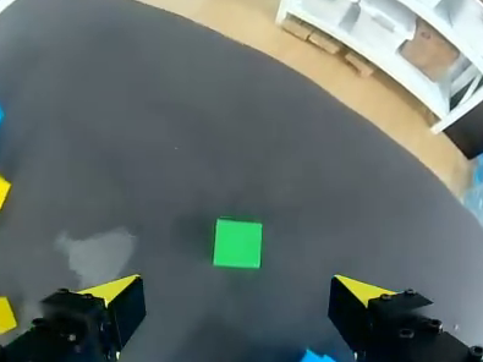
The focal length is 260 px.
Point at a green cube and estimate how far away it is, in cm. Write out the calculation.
Position in the image: (239, 242)
Opposite edges: (214, 242), (261, 246)
Apparent span = √((261 - 214)² + (246 - 242)²) = 47 px
True span ≈ 2.9 cm
Depth = focal length × true span / apparent span = 260 × 2.9 / 47 = 16.0 cm
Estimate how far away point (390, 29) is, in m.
0.914
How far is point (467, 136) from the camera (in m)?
1.074
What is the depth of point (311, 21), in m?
1.134
